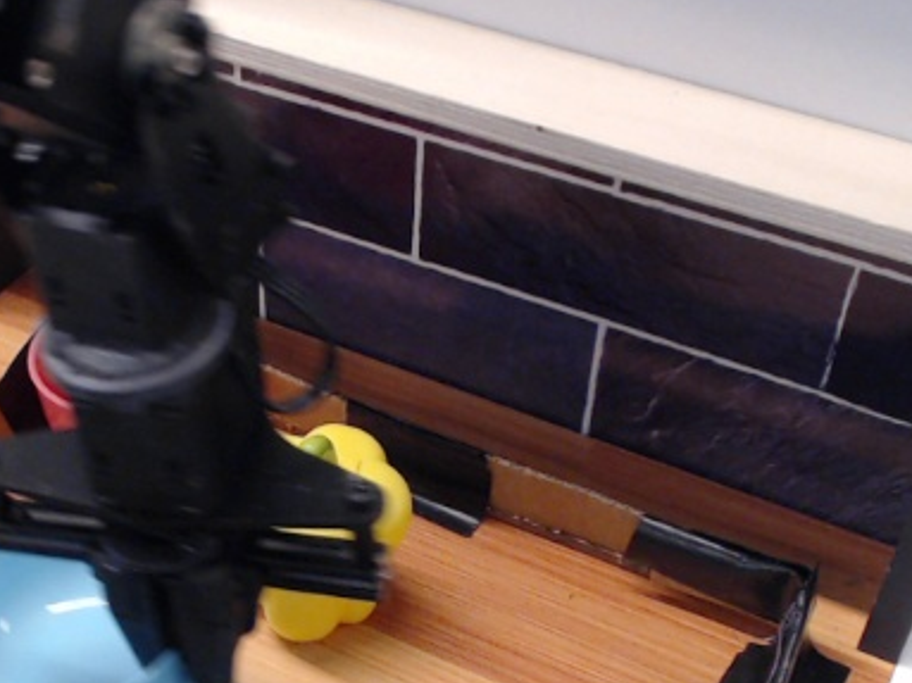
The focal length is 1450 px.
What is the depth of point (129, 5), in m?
0.24
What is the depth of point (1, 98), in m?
0.22
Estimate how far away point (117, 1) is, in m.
0.24
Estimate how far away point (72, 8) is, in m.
0.23
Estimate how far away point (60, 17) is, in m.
0.22
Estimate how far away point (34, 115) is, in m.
0.23
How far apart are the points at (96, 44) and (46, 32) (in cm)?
1.4
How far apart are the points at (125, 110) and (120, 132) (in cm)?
0.4
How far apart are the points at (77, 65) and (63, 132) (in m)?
0.02
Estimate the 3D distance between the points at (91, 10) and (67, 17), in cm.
0.6
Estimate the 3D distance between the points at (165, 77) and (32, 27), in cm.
4.0
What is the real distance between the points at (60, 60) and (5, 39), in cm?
1.1
